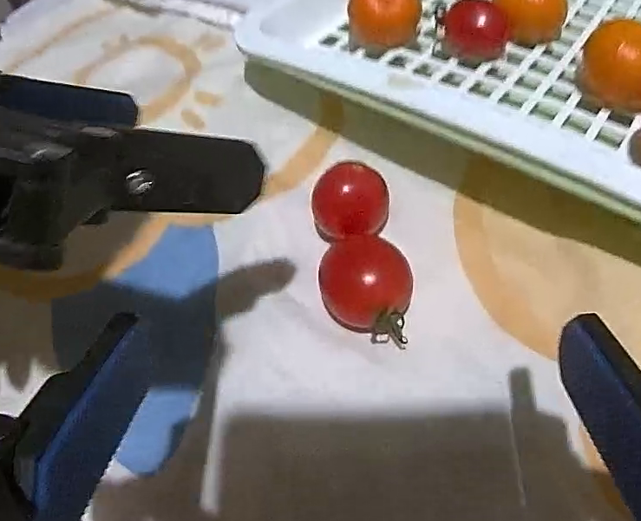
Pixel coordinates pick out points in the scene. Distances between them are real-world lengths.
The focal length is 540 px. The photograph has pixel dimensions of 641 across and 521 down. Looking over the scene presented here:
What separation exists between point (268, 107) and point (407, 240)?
110 millimetres

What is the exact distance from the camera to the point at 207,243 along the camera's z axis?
218 mm

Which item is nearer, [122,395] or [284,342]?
[122,395]

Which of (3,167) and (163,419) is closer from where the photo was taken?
(3,167)

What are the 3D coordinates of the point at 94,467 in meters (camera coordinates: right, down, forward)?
(-0.041, 0.039, 0.086)

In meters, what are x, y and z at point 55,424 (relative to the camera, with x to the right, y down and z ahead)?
(-0.043, 0.028, 0.077)

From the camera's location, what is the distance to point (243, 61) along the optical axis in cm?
29.0

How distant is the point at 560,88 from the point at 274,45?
0.438 feet

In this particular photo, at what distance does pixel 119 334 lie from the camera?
10.4 centimetres

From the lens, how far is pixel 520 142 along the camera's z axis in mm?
162

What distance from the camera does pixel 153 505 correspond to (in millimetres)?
158

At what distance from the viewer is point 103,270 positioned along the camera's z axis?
8.69 inches

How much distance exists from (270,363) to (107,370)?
0.091m

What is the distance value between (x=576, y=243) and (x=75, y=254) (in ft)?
0.697

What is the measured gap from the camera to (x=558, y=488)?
0.451 ft

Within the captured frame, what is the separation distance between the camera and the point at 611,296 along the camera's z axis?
0.541 feet

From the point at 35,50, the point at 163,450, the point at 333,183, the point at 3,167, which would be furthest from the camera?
the point at 35,50

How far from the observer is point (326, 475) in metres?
0.156

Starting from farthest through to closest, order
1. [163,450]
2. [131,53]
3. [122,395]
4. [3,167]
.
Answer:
[131,53]
[163,450]
[122,395]
[3,167]

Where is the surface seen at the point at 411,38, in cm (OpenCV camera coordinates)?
(4.6, -11.1, 24.9)

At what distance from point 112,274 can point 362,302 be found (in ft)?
0.377

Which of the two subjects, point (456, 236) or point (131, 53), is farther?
point (131, 53)

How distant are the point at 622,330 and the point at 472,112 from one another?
9.3 cm
